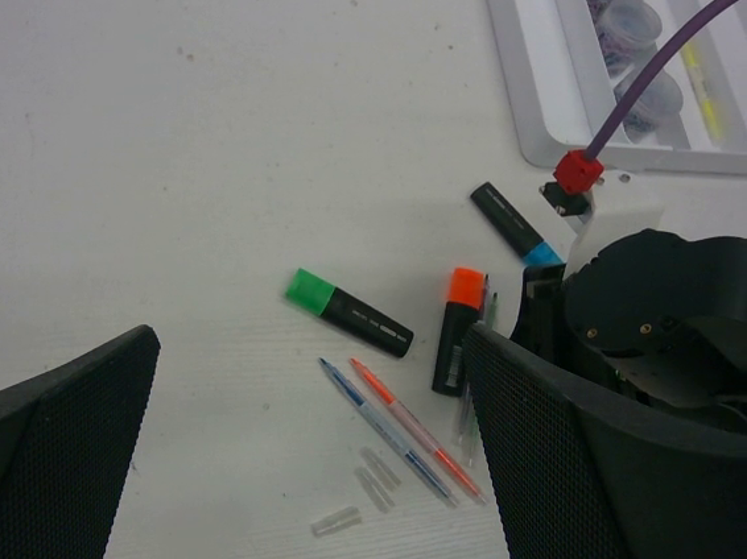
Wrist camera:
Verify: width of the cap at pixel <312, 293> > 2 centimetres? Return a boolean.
True
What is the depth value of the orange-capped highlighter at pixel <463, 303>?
~41 centimetres
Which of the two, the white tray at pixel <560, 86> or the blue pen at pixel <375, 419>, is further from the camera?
The white tray
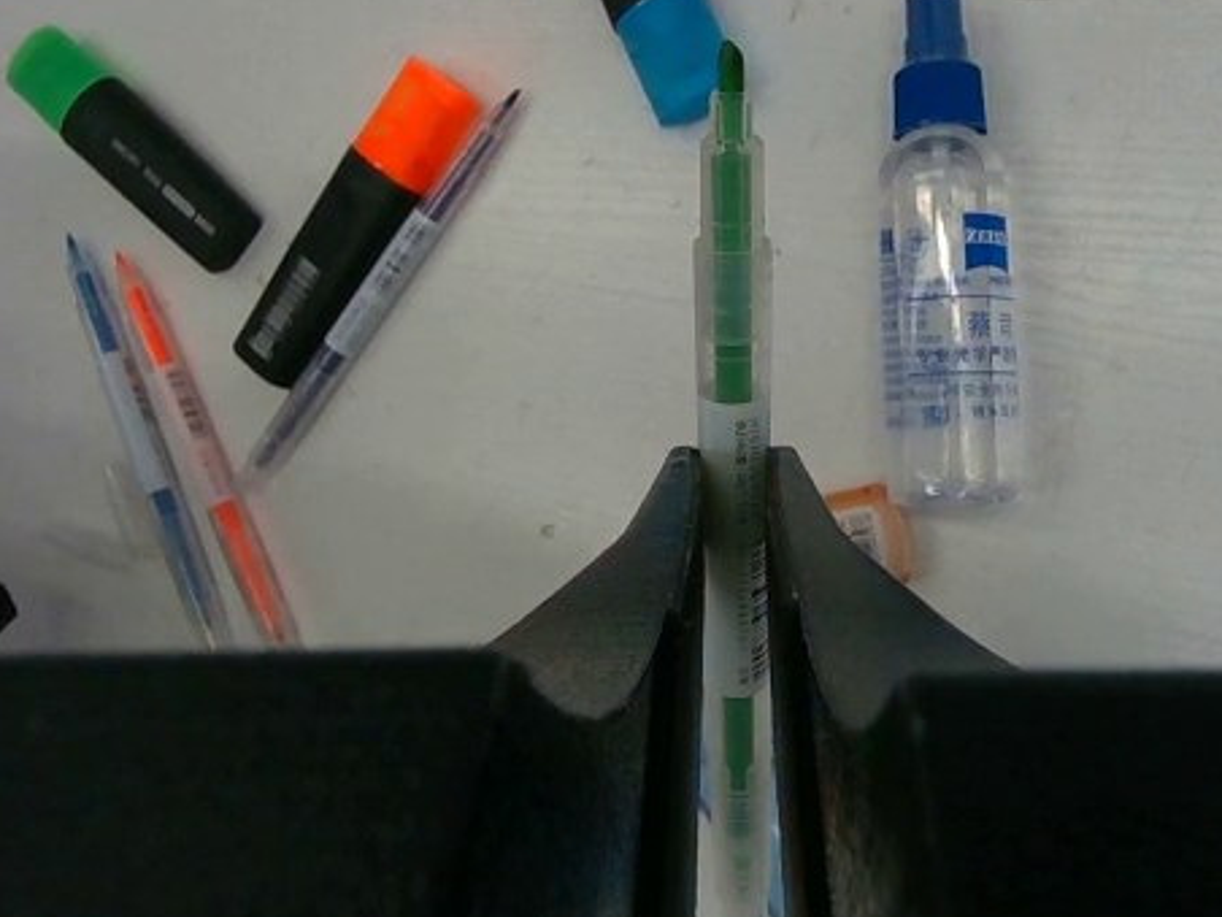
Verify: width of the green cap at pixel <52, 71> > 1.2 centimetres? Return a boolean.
True
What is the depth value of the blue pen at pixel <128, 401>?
~33 centimetres
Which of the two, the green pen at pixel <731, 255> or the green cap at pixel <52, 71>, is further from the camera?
The green cap
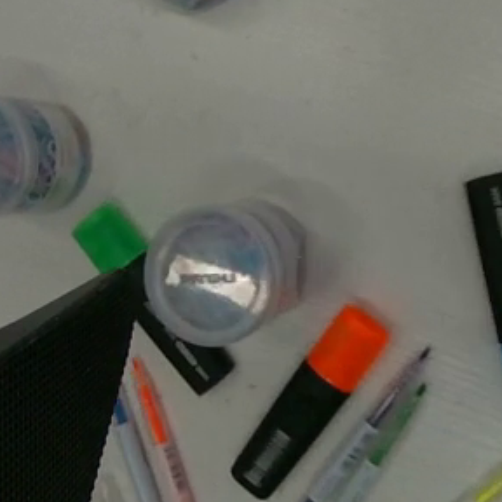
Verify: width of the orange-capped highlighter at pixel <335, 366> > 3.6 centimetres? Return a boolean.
False
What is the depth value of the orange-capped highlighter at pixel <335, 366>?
~31 centimetres
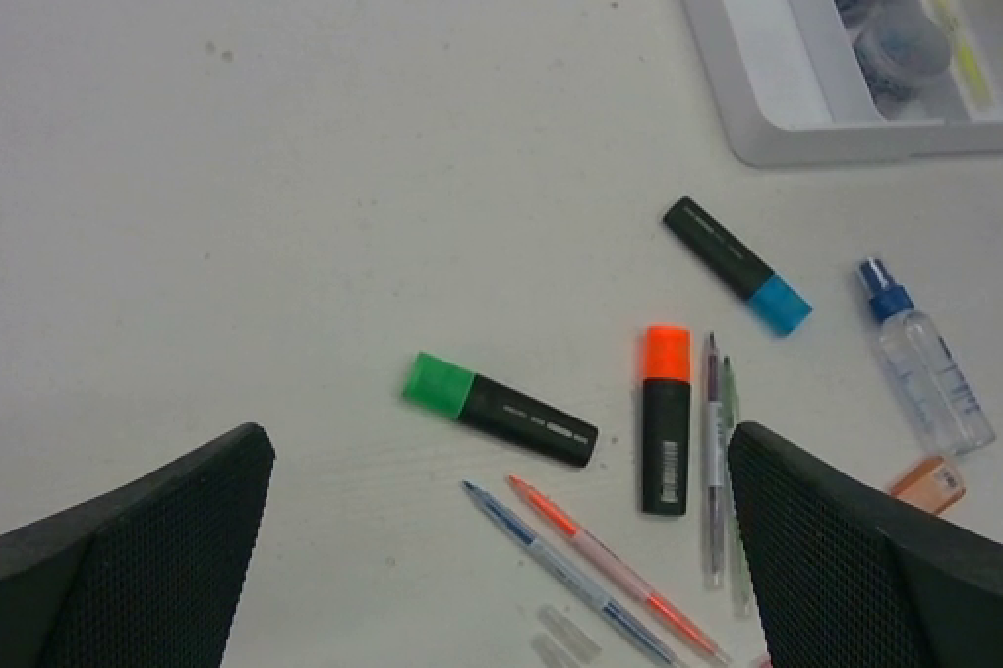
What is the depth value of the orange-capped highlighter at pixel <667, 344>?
~43 centimetres
